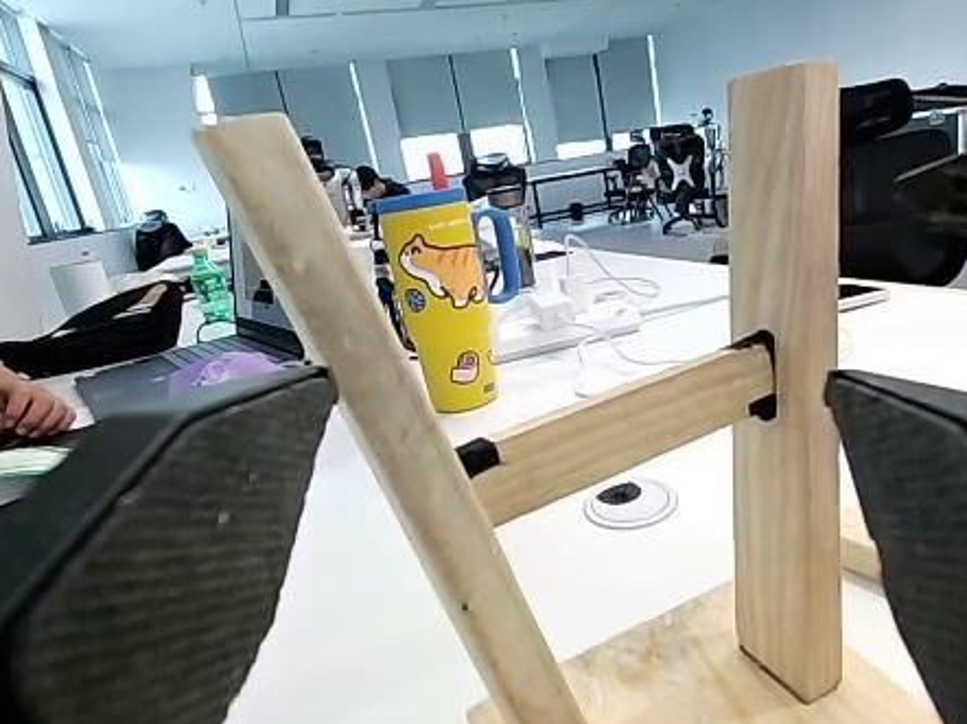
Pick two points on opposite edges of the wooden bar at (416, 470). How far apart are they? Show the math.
True span ≈ 1.9 cm
Edges: (383, 488), (453, 452)
Span in the image = sqrt((453 - 383)^2 + (488 - 452)^2) = 79 px
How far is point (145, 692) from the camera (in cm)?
5.8
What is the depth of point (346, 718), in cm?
28.0
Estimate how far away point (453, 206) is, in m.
0.592
